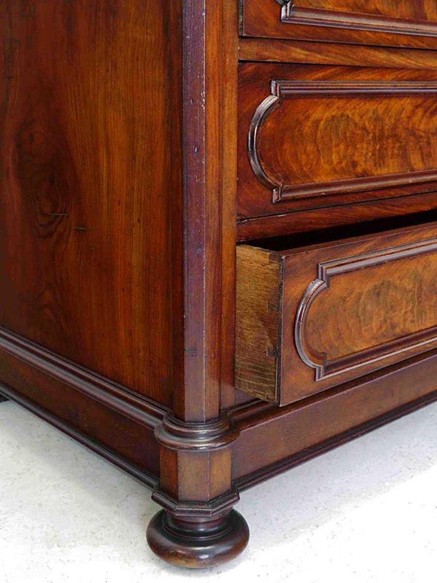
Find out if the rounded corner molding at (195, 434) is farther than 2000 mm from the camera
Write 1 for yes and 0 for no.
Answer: 0
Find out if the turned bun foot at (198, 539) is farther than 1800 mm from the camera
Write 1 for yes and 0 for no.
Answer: 0
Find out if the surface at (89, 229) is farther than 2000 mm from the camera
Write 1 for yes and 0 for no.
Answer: 0
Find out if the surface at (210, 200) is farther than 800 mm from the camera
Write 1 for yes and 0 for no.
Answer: 1
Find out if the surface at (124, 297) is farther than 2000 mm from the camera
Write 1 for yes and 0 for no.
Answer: 0
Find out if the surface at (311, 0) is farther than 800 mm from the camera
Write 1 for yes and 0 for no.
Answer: 1
